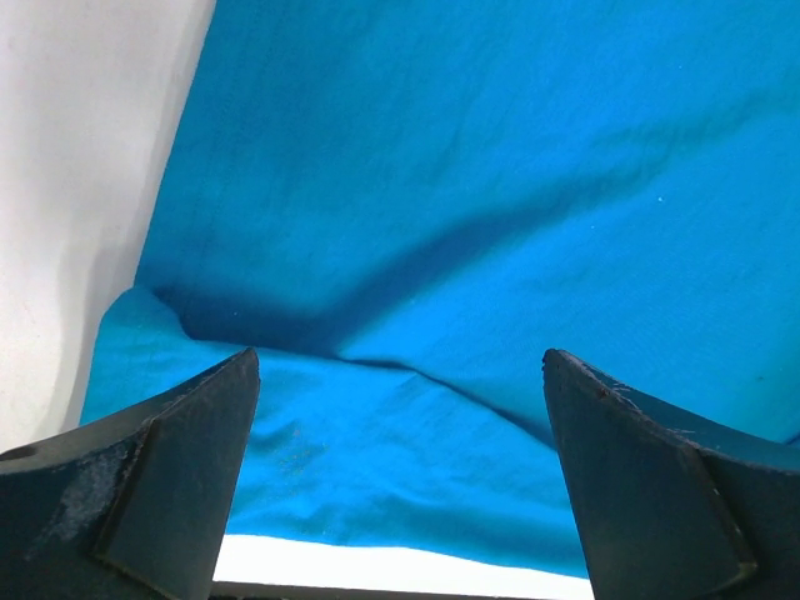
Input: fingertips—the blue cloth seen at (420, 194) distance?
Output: 73 mm
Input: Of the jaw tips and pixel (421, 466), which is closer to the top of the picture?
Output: the jaw tips
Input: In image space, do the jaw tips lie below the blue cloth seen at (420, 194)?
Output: yes
